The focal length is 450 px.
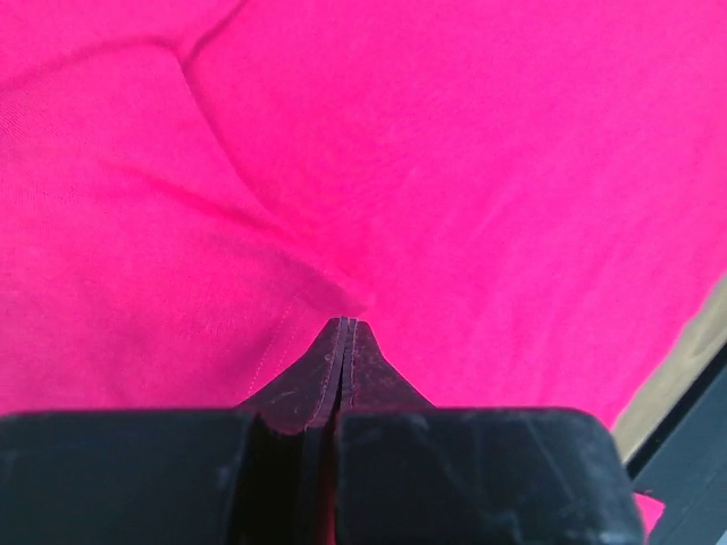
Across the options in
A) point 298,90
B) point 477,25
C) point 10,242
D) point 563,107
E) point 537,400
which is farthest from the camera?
point 537,400

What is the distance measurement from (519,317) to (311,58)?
154 millimetres

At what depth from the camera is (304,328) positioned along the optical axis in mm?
184

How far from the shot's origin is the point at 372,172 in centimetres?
18.0

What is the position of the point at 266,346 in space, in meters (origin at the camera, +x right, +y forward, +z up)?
(-0.040, 0.179, -0.027)

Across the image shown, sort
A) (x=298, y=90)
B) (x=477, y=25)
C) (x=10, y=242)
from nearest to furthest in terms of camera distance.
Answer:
(x=10, y=242) < (x=298, y=90) < (x=477, y=25)

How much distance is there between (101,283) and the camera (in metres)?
0.15

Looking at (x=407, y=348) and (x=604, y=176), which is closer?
(x=407, y=348)

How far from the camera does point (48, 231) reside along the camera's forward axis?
13.6 cm

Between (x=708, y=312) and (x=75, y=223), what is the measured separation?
0.35 meters

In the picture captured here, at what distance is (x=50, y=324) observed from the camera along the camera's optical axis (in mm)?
144

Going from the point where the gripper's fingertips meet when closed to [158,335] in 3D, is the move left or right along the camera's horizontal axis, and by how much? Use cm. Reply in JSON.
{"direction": "left", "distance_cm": 7.1}

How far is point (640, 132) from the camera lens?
0.23 meters

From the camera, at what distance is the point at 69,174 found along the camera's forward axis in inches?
5.30

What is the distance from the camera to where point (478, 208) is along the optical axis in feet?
0.67

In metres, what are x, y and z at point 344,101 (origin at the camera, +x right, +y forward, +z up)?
(-0.008, 0.170, 0.068)

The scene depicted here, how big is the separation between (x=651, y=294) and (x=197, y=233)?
25.2 cm

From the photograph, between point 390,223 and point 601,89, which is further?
point 601,89

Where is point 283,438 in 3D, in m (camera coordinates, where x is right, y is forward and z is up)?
(-0.008, 0.042, -0.015)

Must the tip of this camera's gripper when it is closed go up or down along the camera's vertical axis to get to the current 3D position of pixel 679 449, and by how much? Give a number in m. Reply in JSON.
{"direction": "down", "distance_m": 0.102}

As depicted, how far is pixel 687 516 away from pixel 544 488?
1.321 ft

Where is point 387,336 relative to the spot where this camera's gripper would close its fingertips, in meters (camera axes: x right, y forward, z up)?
(0.015, 0.050, -0.010)

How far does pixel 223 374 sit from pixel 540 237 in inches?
6.31

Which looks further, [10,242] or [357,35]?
[357,35]

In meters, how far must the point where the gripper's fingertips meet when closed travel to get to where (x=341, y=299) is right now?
0.04

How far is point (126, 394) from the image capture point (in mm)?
162

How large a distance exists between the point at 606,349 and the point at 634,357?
2.6 centimetres
